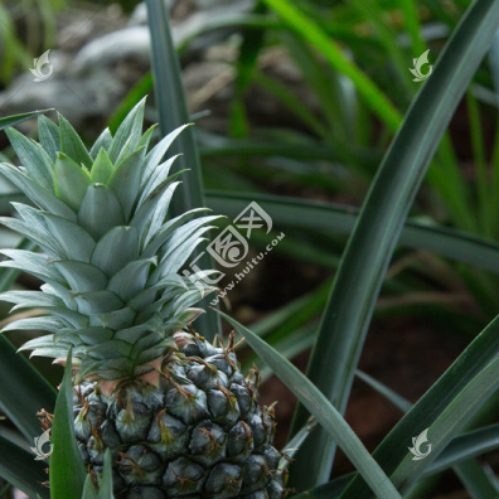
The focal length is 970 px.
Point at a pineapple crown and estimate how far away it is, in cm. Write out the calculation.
Location: (102, 248)
Endpoints: (62, 117), (122, 379)
Size in pixels = √((122 - 62)² + (379 - 117)²) = 269 px
Actual size ≈ 13.1 cm
Distance from the camera = focal length × actual size / size in pixels = 970 × 13.1 / 269 = 47.2 cm
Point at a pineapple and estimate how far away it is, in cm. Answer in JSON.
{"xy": [149, 361], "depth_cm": 49.2}
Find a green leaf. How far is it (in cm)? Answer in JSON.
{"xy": [398, 204], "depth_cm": 58.3}
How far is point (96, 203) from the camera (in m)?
0.455
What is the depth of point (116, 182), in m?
0.461
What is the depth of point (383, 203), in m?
0.588
